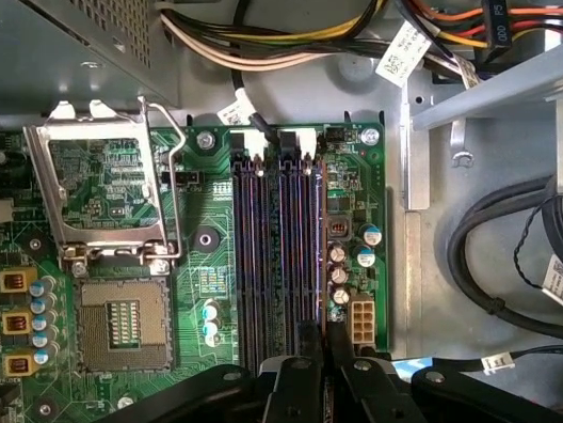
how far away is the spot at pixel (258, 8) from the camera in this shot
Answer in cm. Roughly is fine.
19 centimetres.
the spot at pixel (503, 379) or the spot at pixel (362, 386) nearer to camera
The spot at pixel (362, 386).
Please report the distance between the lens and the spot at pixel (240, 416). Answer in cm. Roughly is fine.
10 centimetres.
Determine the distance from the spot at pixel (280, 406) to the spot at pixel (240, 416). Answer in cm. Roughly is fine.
2 centimetres.
